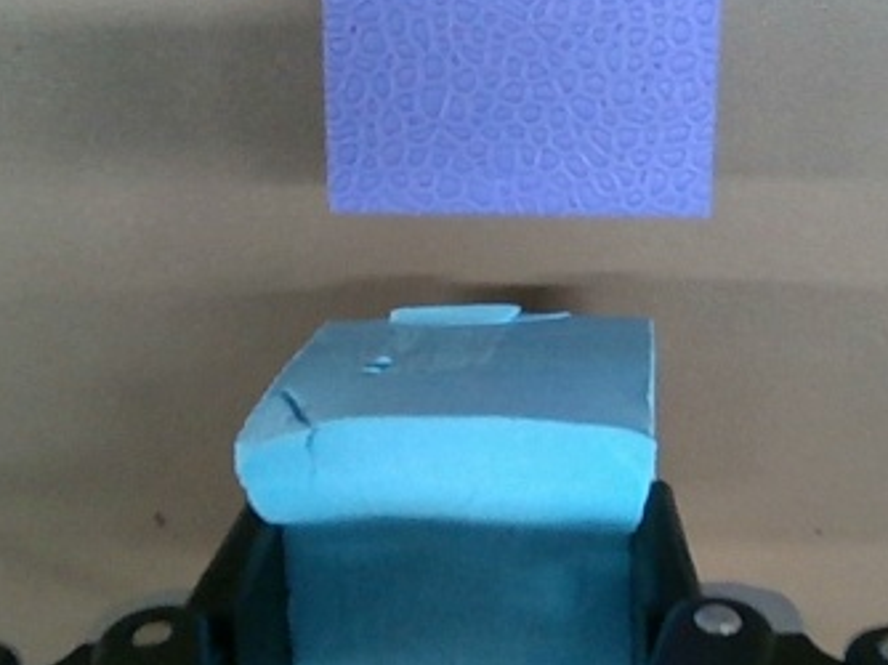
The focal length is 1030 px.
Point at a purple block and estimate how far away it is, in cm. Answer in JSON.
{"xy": [519, 17], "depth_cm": 15.0}
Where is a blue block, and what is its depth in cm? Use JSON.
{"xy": [445, 469], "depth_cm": 14.0}
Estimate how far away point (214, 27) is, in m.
0.21
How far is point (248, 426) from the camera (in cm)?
14.5
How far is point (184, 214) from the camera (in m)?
0.22
